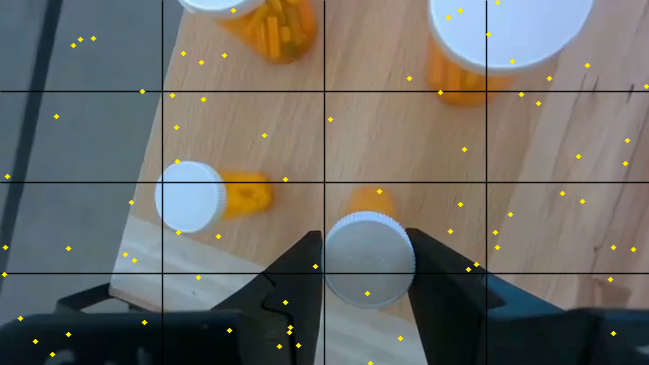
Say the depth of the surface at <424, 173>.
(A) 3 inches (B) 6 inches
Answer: (B) 6 inches
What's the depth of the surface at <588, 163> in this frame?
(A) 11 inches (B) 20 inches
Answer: (A) 11 inches
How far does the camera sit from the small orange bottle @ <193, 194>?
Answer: 5 inches
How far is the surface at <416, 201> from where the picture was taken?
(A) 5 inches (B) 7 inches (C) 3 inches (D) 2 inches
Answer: (B) 7 inches
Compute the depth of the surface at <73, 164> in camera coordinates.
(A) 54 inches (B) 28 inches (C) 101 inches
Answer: (A) 54 inches
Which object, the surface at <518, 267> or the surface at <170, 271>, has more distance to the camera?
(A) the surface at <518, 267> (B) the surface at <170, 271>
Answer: (A) the surface at <518, 267>
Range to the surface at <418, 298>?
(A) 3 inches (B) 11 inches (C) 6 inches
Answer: (A) 3 inches
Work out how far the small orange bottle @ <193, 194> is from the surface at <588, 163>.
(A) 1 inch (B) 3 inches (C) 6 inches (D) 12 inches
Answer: (D) 12 inches
